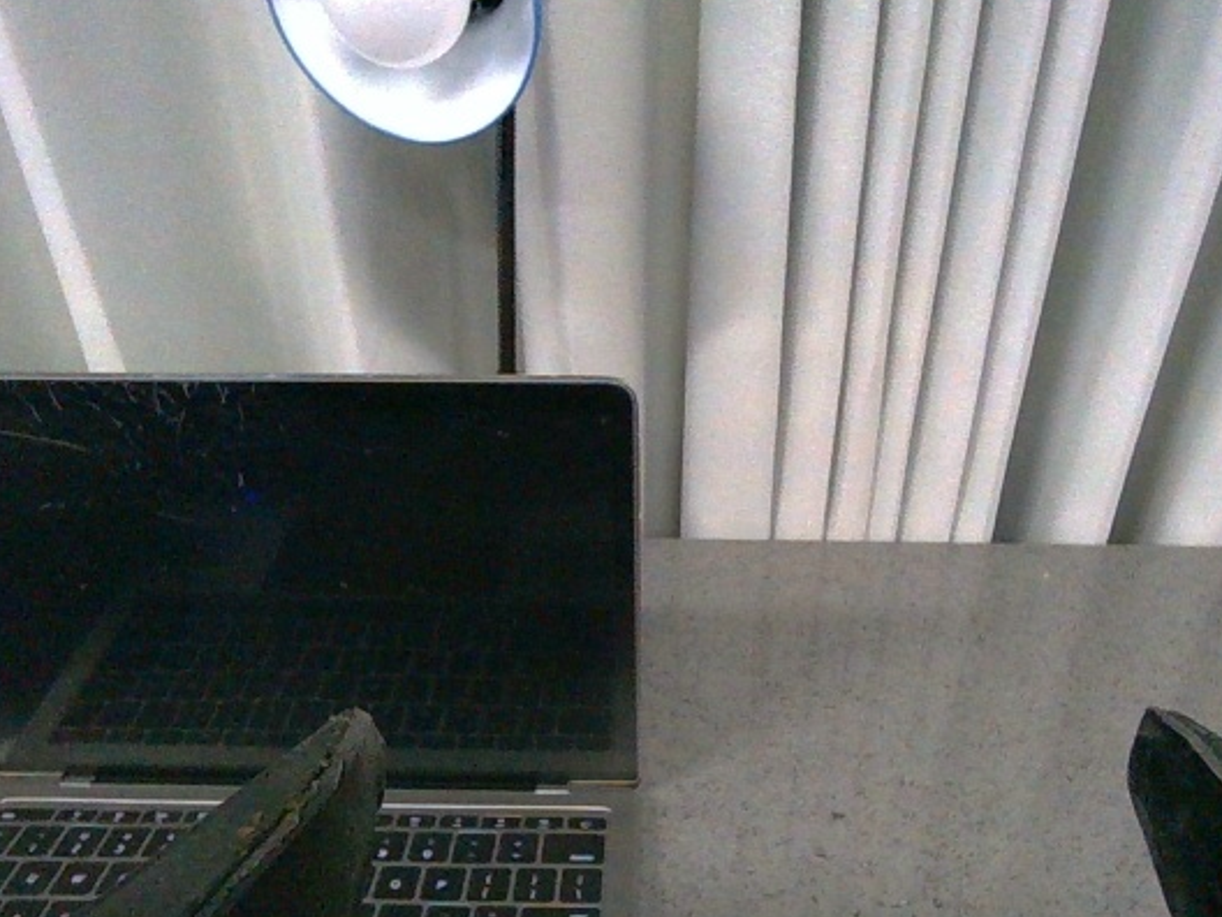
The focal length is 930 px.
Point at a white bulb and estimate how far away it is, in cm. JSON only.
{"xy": [396, 1], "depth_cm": 35.1}
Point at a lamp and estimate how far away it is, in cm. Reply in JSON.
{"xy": [401, 47], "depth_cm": 35.9}
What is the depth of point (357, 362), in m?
0.566
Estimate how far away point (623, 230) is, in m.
0.530
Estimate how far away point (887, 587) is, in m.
0.591
